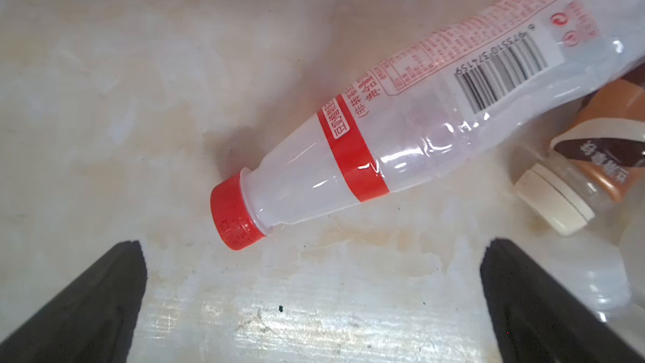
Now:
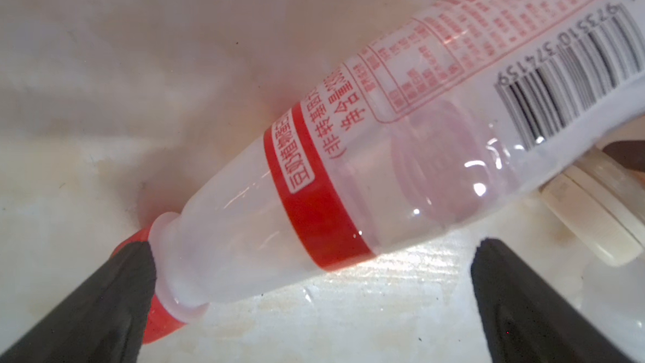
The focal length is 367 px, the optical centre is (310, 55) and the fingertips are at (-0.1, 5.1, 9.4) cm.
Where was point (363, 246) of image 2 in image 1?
[381, 181]
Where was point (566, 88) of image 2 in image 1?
[496, 78]
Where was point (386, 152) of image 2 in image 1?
[392, 114]
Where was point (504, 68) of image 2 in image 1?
[459, 65]
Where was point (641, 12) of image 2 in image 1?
[538, 37]
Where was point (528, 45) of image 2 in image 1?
[474, 53]
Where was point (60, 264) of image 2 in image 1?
[172, 202]
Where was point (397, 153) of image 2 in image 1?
[399, 114]
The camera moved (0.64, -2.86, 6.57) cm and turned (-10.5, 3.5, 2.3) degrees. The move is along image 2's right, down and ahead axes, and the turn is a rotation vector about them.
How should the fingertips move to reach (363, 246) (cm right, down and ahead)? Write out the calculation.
In image 1: (381, 181)
Lens distortion: small
With the camera's turn undone = (381, 181) rotated by (10.5, -3.5, -2.3) degrees = (359, 106)
Parallax in y = 106 − 246 = -140 px
Pixels from centre = 106 − 55 = 51 px
Depth = (focal length × move down − pixels from centre × move ahead) ÷ parallax = (367 × (-2.86) − 51 × 6.57) ÷ (-140) = (-1049.62 − 335.07) ÷ (-140) = -1384.69 ÷ (-140) = 9.9 cm
Right of the camera ≈ 1.4 cm
Down from the camera ≈ 4.8 cm
Offset = (right, down, depth) − fingertips = (1.4, 4.8, 9.9) − (-0.1, 5.1, 9.4) = (1.5, -0.3, 0.5) cm
Between the fingers? maybe
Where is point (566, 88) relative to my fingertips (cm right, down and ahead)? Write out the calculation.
In image 1: (496, 78)
Lens distortion: small
With the camera's turn undone = (496, 78) rotated by (10.5, -3.5, -2.3) degrees = (469, 4)
Parallax in x = 469 − 566 = -97 px
Pixels from centre = 469 − 310 = 159 px
Depth = (focal length × move right − pixels from centre × move ahead) ÷ parallax = (367 × 0.64 − 159 × 6.57) ÷ (-97) = (234.88 − 1044.63) ÷ (-97) = -809.75 ÷ (-97) = 8.3 cm
Right of the camera = (x − centre x) × depth ÷ focal length = (566 − 310) × 8.3 ÷ 367 = 5.8 cm
Down from the camera = (y − centre y) × depth ÷ focal length = (88 − 55) × 8.3 ÷ 367 = 0.7 cm
Offset = (right, down, depth) − fingertips = (5.8, 0.7, 8.3) − (-0.1, 5.1, 9.4) = (5.9, -4.4, -1.1) cm
Between the fingers? no
